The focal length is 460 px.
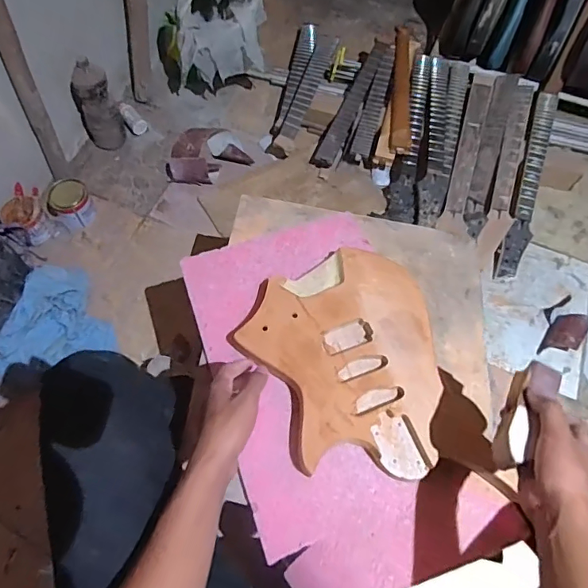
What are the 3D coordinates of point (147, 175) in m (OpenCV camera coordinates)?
(-0.463, -0.376, 1.354)

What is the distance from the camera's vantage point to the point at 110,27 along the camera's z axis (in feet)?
4.114

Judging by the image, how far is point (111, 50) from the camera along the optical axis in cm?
129.9

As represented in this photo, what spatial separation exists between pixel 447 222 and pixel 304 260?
2.064 ft

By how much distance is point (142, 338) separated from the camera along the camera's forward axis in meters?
1.189

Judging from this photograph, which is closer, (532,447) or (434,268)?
(532,447)

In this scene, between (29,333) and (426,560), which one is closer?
(426,560)

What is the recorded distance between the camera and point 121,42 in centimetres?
132.1

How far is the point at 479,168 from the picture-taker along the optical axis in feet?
4.368

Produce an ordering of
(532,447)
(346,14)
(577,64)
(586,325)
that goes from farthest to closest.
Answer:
(346,14), (577,64), (586,325), (532,447)

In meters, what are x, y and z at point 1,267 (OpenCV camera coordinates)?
(-0.721, -0.067, 1.047)

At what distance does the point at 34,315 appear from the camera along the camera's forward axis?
3.479 ft

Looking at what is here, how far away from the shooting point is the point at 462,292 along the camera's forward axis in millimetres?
824

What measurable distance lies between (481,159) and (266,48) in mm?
917

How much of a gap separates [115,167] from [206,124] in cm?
34.0

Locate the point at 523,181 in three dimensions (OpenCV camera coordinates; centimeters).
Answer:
(64.1, -32.9, 134.9)

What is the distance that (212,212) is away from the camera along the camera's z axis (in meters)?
1.319

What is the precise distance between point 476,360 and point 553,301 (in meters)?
0.625

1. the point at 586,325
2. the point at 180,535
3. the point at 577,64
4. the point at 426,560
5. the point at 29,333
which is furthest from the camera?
the point at 577,64

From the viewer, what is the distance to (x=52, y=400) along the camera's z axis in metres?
0.488

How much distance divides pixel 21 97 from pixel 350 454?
113.3cm

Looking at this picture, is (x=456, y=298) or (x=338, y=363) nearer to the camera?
(x=338, y=363)

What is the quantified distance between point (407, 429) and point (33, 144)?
1158 millimetres
